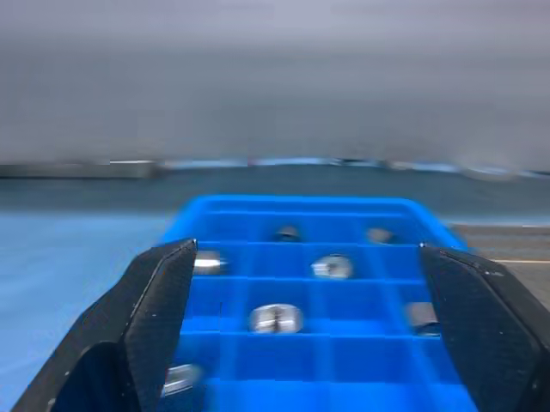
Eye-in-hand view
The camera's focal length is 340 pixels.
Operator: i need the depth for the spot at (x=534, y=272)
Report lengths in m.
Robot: The spot at (x=534, y=272) sits about 0.334 metres away.
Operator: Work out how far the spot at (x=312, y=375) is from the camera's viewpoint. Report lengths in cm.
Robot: Roughly 19.2 centimetres.
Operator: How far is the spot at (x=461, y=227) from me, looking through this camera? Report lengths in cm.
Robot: That's 35.7 centimetres.
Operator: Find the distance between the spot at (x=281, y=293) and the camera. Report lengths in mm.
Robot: I'd say 250 millimetres.
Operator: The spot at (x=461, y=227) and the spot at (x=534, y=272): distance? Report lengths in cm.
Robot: Close to 7.9 centimetres.
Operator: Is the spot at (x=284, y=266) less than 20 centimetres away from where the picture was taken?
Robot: no
